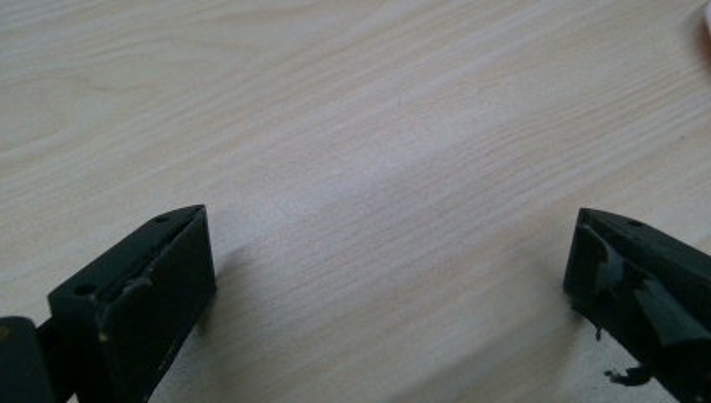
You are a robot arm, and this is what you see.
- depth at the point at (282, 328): 93 millimetres.
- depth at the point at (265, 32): 140 millimetres.
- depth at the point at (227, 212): 107 millimetres.
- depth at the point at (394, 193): 109 millimetres.
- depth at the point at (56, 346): 55 millimetres.
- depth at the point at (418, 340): 91 millimetres.
